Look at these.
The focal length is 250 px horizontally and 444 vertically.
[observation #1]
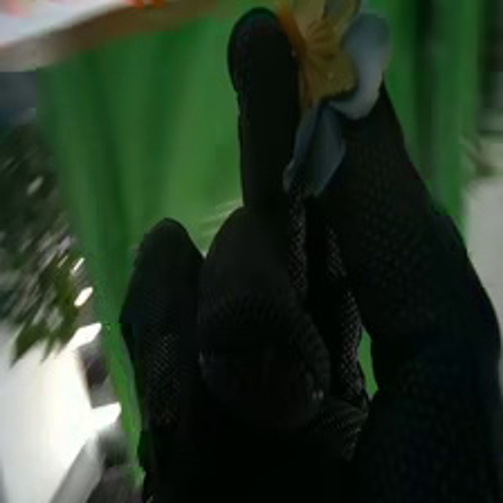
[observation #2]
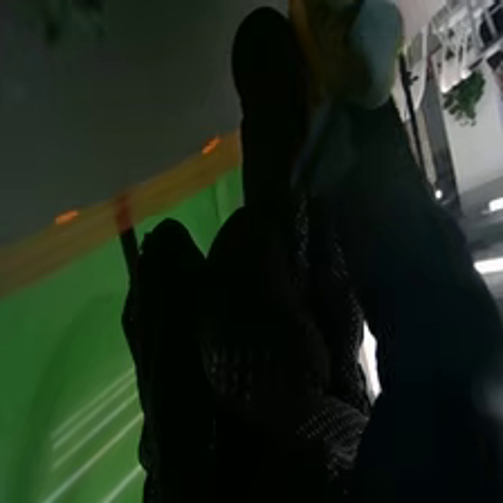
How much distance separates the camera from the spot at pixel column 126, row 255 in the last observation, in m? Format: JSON {"result_m": 0.39}
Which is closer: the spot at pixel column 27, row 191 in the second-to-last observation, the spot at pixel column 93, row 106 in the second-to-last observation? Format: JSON {"result": "spot at pixel column 93, row 106 in the second-to-last observation"}
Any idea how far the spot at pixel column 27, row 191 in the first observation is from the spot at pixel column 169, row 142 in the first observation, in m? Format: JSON {"result_m": 1.99}
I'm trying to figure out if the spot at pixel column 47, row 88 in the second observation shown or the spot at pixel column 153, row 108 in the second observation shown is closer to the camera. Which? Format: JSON {"result": "spot at pixel column 47, row 88 in the second observation shown"}
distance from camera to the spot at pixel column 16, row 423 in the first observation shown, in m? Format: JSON {"result_m": 2.36}
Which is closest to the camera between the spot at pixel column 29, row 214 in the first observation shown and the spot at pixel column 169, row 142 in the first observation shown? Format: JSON {"result": "spot at pixel column 169, row 142 in the first observation shown"}
